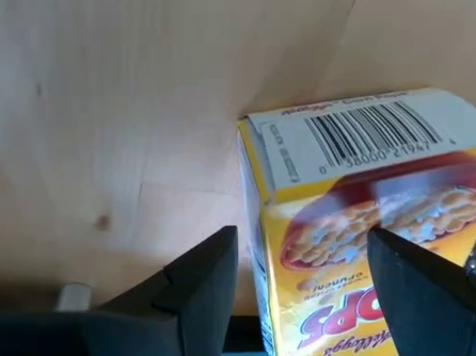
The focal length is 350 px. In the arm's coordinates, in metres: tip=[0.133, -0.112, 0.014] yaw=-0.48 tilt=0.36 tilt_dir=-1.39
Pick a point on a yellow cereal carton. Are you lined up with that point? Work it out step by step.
Yellow cereal carton: pixel (396, 160)
Spot straight below the gripper: (308, 241)
Gap right in the picture ≈ 0.022 m
Gap up in the picture ≈ 0.029 m
Picture right, in the arm's axes = (cos(yaw), sin(yaw)) = (cos(-0.48), sin(-0.48)) = (0.887, -0.462)
Picture up, in the arm's axes = (-sin(yaw), cos(yaw)) = (0.462, 0.887)
Move = gap right × picture right + gap up × picture up = 0.022 × (0.887, -0.462) + 0.029 × (0.462, 0.887) = (0.033, 0.016) m
New position = tip + move = (0.133, -0.112) + (0.033, 0.016) = (0.166, -0.096) m
Distance to move = √(0.033² + 0.016²) = 0.037 m
Lined up (within 0.02 m)? 0.037 ≥ 0.02, so no
